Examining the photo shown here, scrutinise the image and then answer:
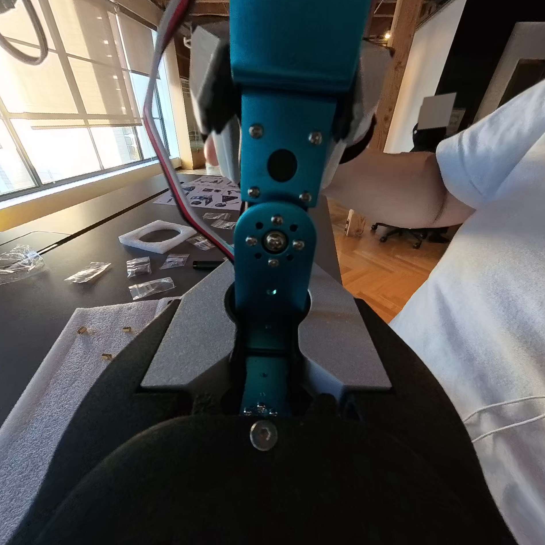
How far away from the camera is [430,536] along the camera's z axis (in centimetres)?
3.8

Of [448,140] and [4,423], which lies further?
[448,140]

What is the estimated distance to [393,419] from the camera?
0.056 meters

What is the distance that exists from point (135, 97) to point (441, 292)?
6.467 m

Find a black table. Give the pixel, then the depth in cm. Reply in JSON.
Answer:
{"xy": [40, 311], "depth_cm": 32.4}

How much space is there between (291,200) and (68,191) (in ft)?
15.142

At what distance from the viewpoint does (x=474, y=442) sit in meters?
0.175

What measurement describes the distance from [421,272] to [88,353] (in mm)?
2820

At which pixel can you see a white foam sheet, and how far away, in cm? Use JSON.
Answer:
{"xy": [70, 371], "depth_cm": 24.8}

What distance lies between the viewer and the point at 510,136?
250 mm

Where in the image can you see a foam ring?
(158, 236)

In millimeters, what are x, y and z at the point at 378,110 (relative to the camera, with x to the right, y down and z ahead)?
(1065, -1639, 2366)

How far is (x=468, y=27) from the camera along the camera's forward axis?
3.569m

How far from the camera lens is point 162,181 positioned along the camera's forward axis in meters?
0.969

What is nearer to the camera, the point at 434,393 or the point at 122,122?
the point at 434,393

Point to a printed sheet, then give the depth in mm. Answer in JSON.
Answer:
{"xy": [204, 194], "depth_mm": 796}

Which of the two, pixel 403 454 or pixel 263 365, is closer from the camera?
pixel 403 454

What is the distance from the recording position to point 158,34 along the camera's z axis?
0.250ft

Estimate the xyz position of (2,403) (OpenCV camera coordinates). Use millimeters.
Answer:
(-261, 127, 221)

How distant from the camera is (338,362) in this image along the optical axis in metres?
0.069

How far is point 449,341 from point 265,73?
0.264m
